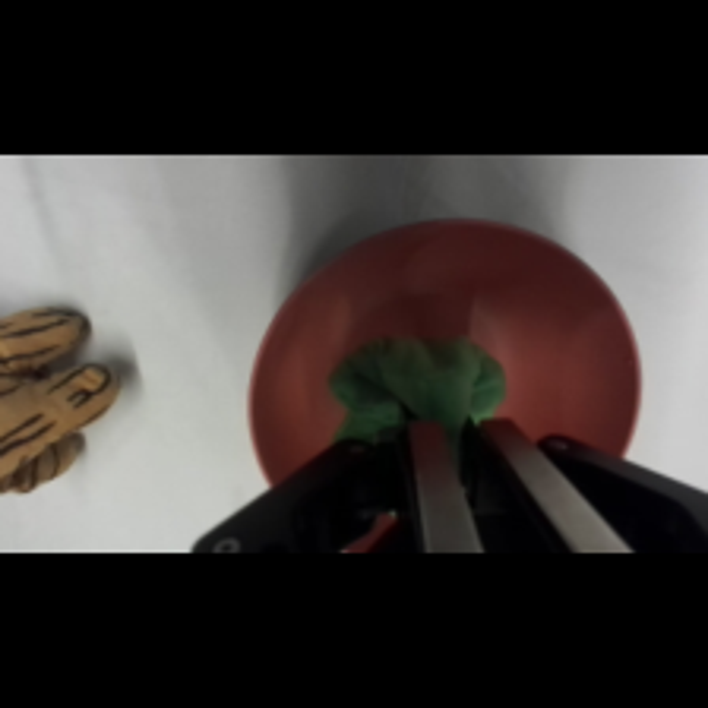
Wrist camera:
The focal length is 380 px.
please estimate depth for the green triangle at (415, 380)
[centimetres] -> 13.9cm
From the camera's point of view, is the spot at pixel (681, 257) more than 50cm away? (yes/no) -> no
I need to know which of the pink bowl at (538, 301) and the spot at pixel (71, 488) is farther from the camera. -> the spot at pixel (71, 488)
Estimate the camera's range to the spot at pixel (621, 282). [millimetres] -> 211mm
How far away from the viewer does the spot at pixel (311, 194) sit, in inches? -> 7.8in
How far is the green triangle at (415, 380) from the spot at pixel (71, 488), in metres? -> 0.255m
